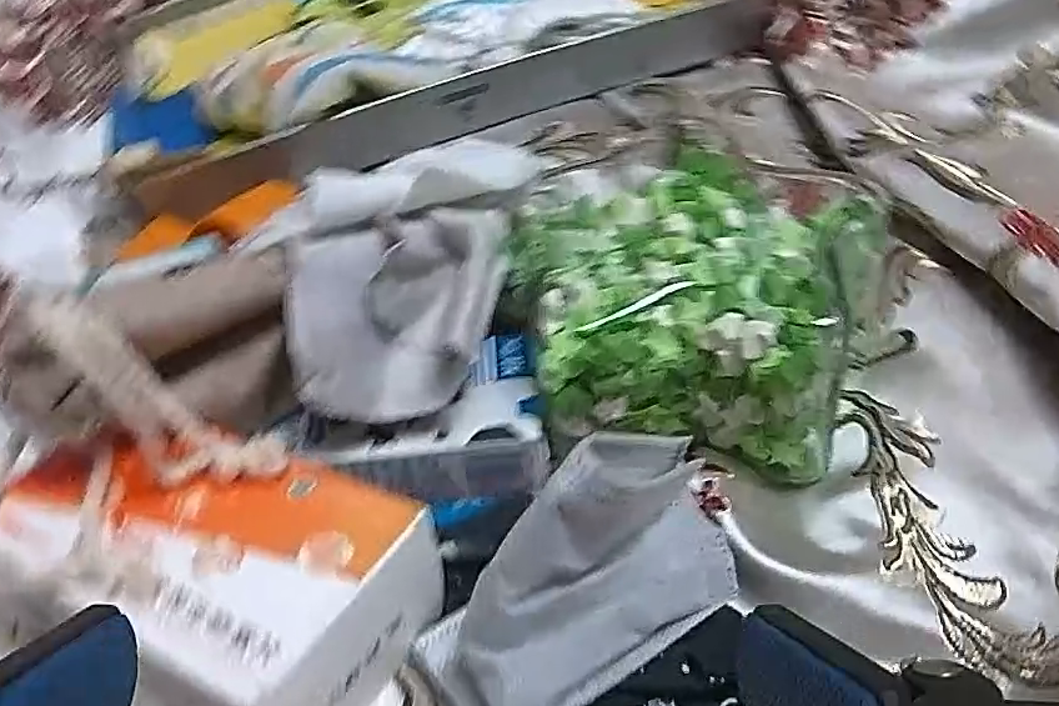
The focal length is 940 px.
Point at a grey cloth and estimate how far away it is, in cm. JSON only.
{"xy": [616, 562], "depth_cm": 24.1}
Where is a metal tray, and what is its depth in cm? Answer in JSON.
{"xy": [727, 15], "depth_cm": 45.8}
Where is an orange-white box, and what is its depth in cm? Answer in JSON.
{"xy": [276, 601], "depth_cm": 22.8}
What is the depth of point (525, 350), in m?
0.321
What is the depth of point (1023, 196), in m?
0.339
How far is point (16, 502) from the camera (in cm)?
26.6
